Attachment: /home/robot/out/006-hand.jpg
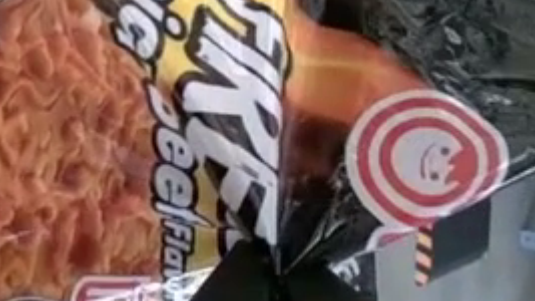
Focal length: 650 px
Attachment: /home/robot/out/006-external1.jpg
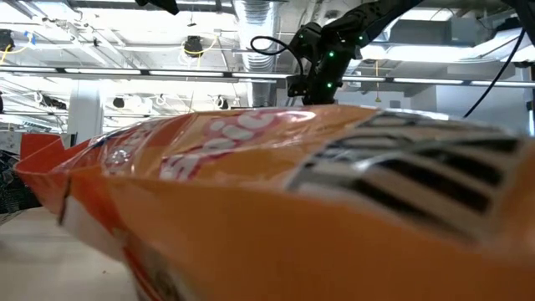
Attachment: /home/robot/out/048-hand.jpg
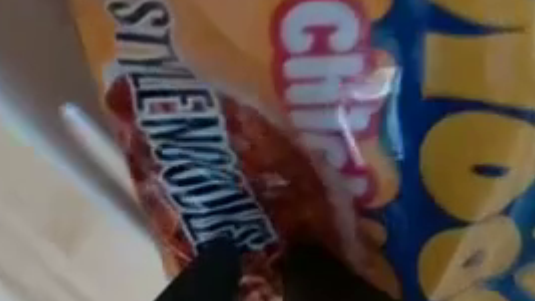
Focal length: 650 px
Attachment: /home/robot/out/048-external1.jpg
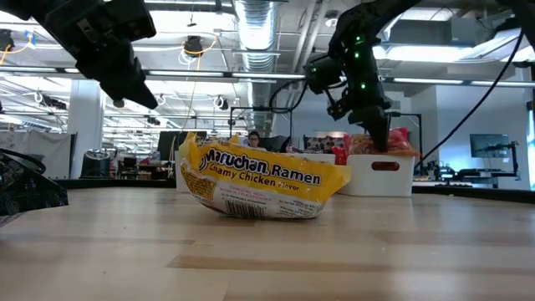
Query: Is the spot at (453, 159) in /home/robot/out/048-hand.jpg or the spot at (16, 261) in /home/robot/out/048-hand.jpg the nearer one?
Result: The spot at (453, 159) in /home/robot/out/048-hand.jpg
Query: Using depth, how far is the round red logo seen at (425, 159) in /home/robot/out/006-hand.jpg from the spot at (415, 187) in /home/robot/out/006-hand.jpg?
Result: 0.004 m
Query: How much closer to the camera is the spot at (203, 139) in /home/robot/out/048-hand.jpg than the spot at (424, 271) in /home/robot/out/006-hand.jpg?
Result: 2.000 m
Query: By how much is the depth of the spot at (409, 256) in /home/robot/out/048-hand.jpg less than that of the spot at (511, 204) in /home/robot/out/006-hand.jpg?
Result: 2.431 m
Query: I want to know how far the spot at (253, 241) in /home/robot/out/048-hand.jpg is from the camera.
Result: 0.103 m
